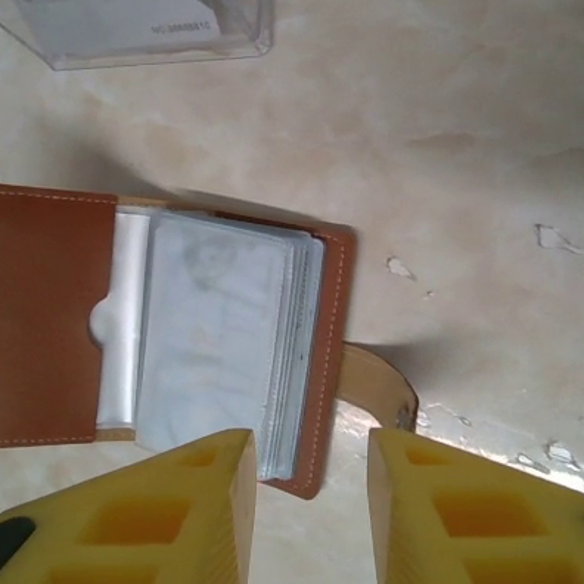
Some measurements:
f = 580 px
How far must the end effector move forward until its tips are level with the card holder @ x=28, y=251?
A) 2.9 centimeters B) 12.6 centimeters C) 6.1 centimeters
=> B
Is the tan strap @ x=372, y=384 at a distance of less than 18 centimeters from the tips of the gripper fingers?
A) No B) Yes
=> B
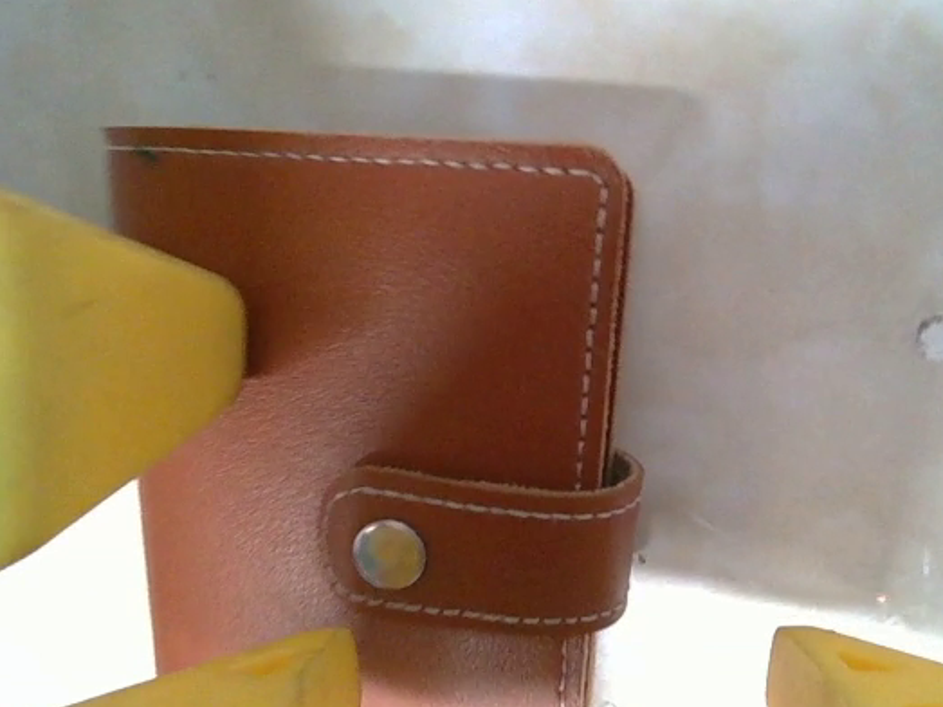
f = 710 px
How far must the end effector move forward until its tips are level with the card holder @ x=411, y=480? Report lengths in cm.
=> 0.8 centimeters
